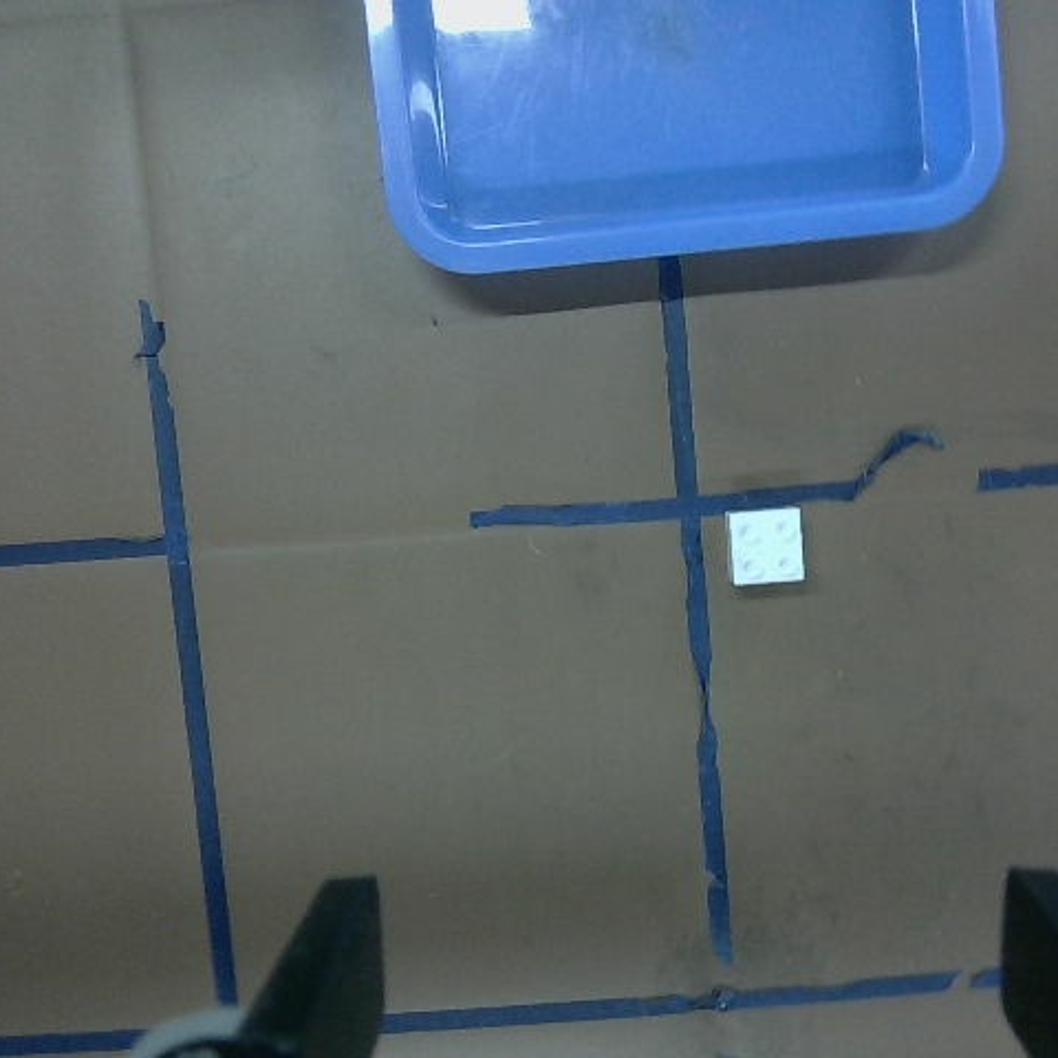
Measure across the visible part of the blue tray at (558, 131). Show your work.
True span ~ 26.4 cm
Edge pixels: (382, 136), (1001, 136)
Apparent span = 1001 - 382 = 619 px
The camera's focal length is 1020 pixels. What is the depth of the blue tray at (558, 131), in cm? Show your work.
Distance = focal length * true span / apparent span = 1020 * 26.4 / 619 = 43.5 cm
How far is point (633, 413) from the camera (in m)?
0.473
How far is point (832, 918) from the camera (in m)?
0.489
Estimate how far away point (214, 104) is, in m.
0.465
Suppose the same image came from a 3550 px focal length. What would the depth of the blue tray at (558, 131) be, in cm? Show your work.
Distance = focal length * true span / apparent span = 3550 * 26.4 / 619 = 151.4 cm
